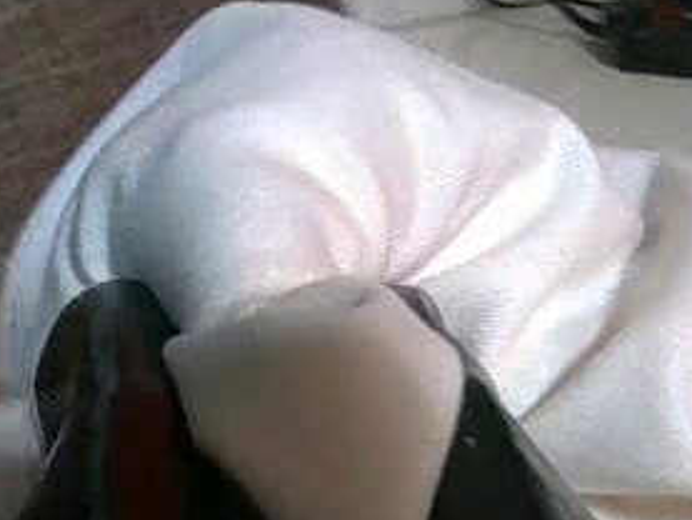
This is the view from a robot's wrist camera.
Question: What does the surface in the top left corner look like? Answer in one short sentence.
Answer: It is a dark brown surface.

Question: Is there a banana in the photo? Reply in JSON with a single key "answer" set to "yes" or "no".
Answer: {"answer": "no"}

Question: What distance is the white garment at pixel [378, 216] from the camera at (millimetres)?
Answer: Approx. 96 millimeters

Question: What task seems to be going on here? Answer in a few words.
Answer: Handling a piece of white cloth

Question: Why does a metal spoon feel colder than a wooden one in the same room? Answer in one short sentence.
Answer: Metal conducts heat away from your hand faster than wood does.

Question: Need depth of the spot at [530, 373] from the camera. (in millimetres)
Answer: Approx. 102 millimeters

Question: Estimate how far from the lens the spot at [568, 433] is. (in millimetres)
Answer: Approx. 100 millimeters

